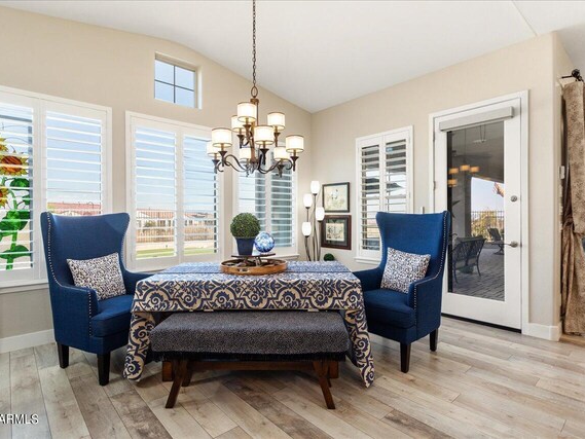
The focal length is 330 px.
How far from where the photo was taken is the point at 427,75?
156 inches

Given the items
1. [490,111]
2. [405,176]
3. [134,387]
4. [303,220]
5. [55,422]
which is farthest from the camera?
[303,220]

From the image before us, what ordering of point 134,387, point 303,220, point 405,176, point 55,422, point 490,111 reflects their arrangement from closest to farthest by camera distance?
1. point 55,422
2. point 134,387
3. point 490,111
4. point 405,176
5. point 303,220

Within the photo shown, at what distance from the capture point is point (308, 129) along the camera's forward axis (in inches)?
217

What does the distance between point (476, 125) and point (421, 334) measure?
2404 millimetres

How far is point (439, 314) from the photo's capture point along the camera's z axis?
287cm

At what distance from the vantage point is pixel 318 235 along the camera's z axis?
5400mm

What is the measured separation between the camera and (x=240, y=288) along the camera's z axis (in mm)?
2330

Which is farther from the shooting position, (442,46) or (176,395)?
(442,46)

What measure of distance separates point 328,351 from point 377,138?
3.32m

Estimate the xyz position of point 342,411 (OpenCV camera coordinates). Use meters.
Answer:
(0.32, 1.21, 2.04)

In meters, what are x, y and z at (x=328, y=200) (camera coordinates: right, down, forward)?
(0.58, -0.30, 5.25)

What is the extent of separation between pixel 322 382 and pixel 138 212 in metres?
2.80

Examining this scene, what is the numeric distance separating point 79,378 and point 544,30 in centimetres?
502

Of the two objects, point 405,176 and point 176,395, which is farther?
point 405,176

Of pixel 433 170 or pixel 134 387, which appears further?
pixel 433 170

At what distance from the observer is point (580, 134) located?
3.20m

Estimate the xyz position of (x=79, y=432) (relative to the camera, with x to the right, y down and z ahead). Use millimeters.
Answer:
(-1220, 1220, 1874)

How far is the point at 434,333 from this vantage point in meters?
2.91

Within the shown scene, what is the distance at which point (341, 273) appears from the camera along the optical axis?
2.56 metres

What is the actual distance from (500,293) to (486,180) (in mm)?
1213

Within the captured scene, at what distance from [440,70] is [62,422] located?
4.73 meters

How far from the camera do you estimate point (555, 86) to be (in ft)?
10.2
